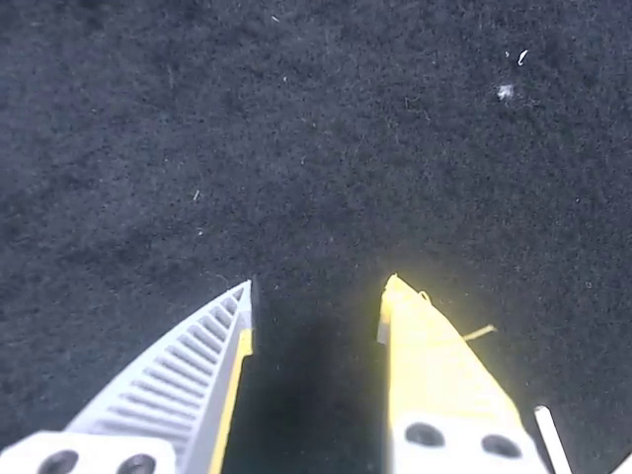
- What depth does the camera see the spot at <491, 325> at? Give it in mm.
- It's roughly 170 millimetres from the lens.
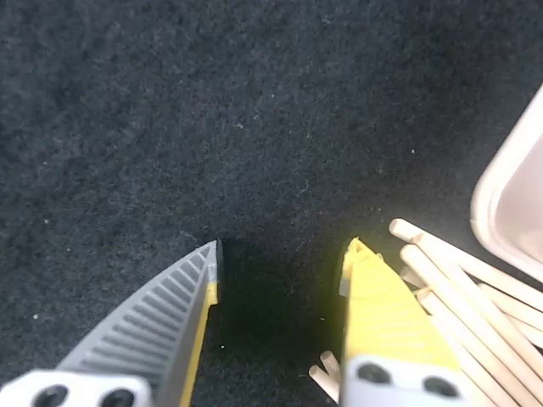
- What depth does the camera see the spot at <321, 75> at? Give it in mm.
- It's roughly 112 millimetres from the lens.
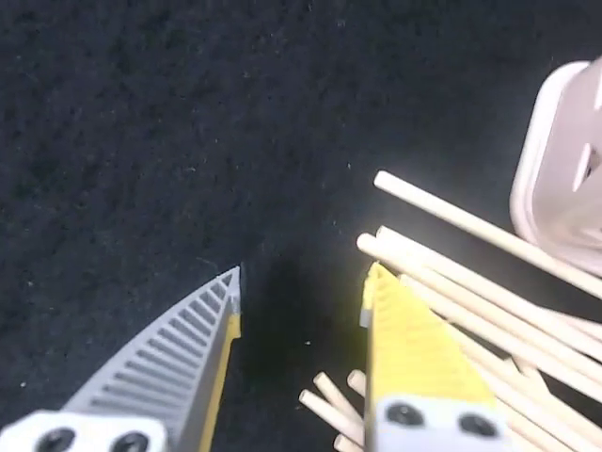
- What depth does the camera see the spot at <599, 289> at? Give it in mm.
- It's roughly 147 millimetres from the lens.
